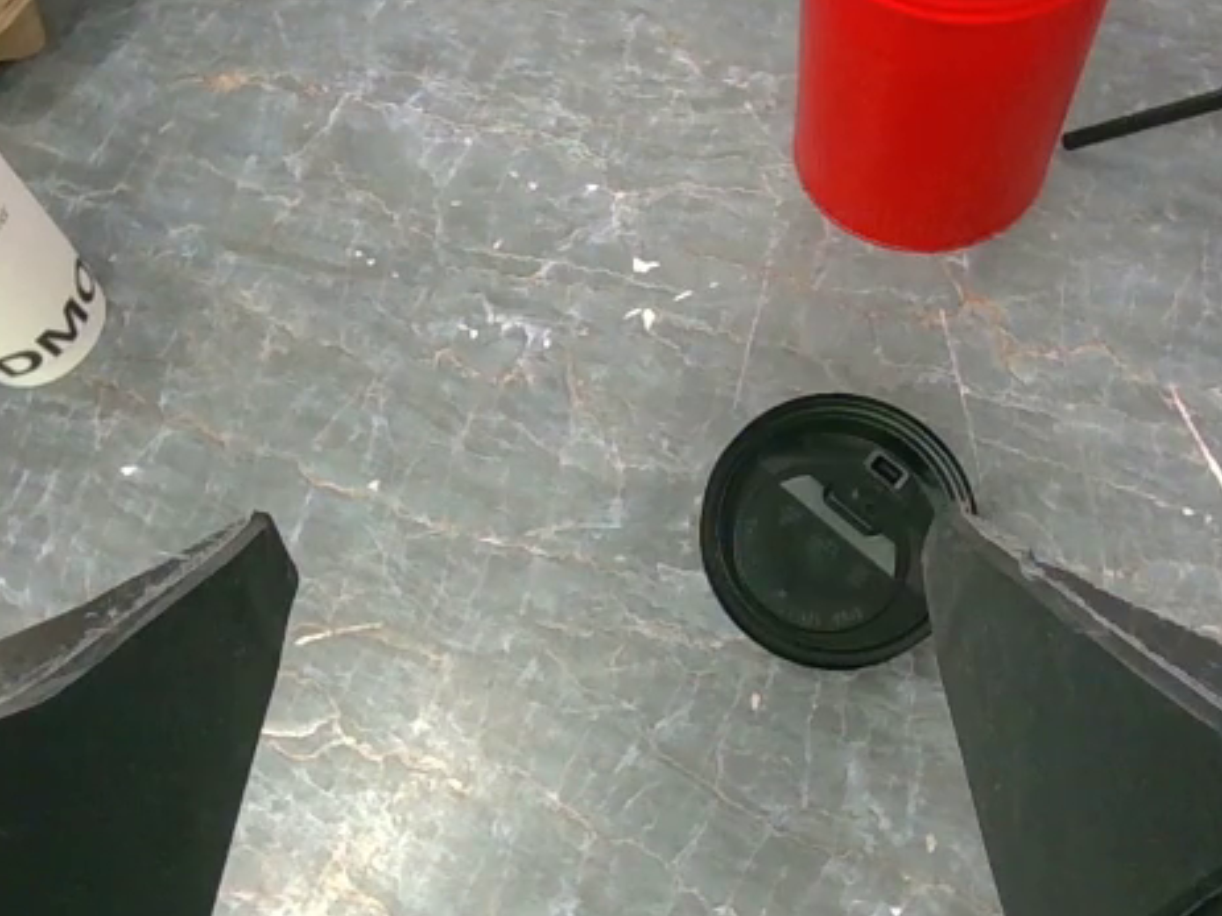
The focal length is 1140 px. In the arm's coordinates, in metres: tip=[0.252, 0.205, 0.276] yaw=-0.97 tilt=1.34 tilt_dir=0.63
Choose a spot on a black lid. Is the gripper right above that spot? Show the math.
Black lid: at (832, 481)
Going straight down, the gripper lands at: (702, 799)
Offset right in the picture ≈ 0.049 m
Offset up in the picture ≈ 0.102 m
Picture right, in the arm's axes = (cos(yaw), sin(yaw)) = (cos(-0.97), sin(-0.97)) = (0.565, -0.825)
Picture up, in the arm's axes = (-sin(yaw), cos(yaw)) = (0.825, 0.565)
Move = offset right × picture right + offset up × picture up = 0.049 × (0.565, -0.825) + 0.102 × (0.825, 0.565) = (0.112, 0.017) m
Target = tip + move = (0.252, 0.205) + (0.112, 0.017) = (0.364, 0.222) m
Distance to move = √(0.112² + 0.017²) = 0.113 m
Lined up (within 0.02 m)? 0.113 ≥ 0.02, so no
